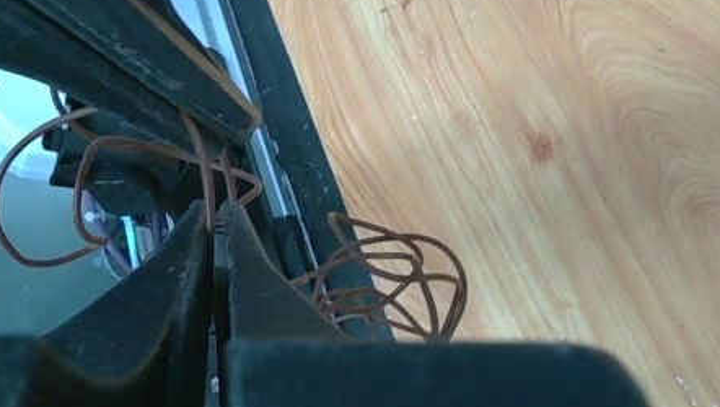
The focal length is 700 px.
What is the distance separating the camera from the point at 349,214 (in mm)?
432

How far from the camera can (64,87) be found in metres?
0.11

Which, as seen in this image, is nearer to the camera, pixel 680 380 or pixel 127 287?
pixel 127 287

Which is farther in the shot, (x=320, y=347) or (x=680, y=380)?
(x=680, y=380)

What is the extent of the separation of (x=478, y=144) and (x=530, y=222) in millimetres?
53

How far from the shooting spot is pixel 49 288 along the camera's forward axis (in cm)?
52.0

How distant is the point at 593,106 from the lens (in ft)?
1.27

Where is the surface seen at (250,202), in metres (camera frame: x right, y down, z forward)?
(-0.072, -0.001, 0.454)

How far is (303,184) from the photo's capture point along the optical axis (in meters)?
0.47

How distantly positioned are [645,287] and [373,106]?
0.589ft

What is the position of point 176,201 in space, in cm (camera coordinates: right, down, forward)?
(-10.8, -0.1, 40.3)

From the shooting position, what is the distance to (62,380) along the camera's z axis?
3.8 centimetres

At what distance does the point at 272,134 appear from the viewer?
0.49 metres

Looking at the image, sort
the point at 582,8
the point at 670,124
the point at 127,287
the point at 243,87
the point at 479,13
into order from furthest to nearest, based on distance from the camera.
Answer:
1. the point at 243,87
2. the point at 479,13
3. the point at 582,8
4. the point at 670,124
5. the point at 127,287

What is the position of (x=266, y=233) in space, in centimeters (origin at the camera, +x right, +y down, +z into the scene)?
(-6.0, 1.9, 44.5)

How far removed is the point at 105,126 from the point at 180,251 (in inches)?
10.10

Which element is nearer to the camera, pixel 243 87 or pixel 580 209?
pixel 580 209

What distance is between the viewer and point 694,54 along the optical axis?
372 mm

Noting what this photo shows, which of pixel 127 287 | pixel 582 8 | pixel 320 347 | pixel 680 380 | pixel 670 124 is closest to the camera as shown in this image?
pixel 320 347

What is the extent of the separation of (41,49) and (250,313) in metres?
0.05

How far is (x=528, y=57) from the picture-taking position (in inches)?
16.06

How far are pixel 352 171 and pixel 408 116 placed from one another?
0.157ft

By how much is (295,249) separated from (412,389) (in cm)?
41.0
